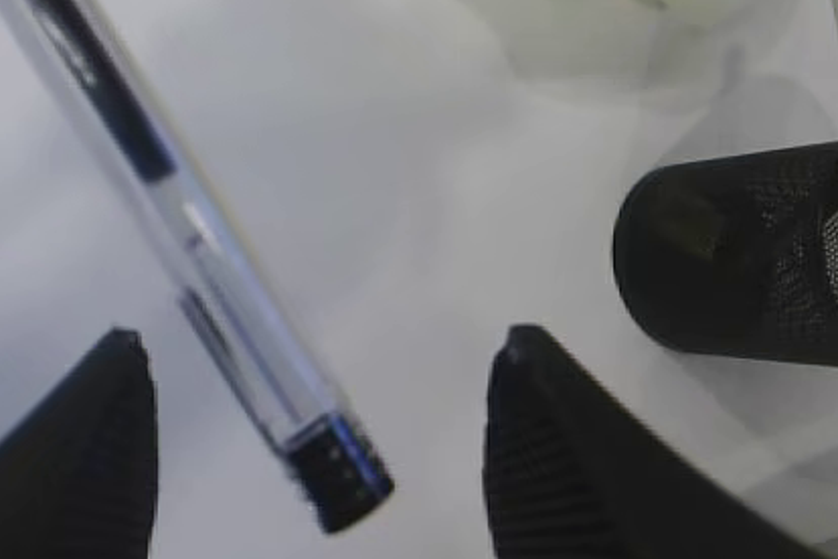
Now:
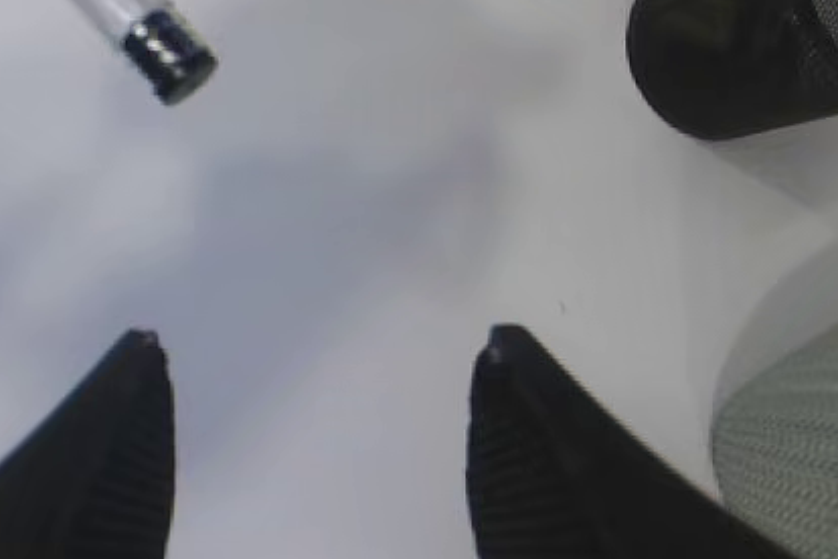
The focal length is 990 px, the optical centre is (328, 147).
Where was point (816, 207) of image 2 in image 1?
[764, 433]
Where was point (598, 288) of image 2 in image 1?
hidden
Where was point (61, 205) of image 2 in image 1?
[6, 309]
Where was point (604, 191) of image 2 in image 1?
hidden
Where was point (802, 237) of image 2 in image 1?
[746, 462]
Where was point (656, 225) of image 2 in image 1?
hidden
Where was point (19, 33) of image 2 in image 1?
[0, 115]
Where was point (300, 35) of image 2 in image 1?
[293, 168]
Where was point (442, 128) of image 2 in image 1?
[417, 290]
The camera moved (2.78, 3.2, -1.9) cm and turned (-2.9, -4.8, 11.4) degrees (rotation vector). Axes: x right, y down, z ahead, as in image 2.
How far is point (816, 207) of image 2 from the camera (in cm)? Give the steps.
In image 1: (764, 433)
Lens distortion: small
Without the rotation = (764, 433) rotated by (2.9, 4.8, -11.4) degrees = (906, 288)
Parallax in x = 906 - 816 = 90 px
Pixels from centre = 906 - 328 = 578 px
Depth = (focal length · move right - pixels from centre · move ahead) / parallax = (990 · 2.78 - 578 · (-1.9)) / 90 = (2752.2 - (-1098.2)) / 90 = 3850.4 / 90 = 42.8 cm
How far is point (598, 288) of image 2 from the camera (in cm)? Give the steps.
In image 1: hidden, so can't triangulate
Estimated depth ≈ 39.9 cm
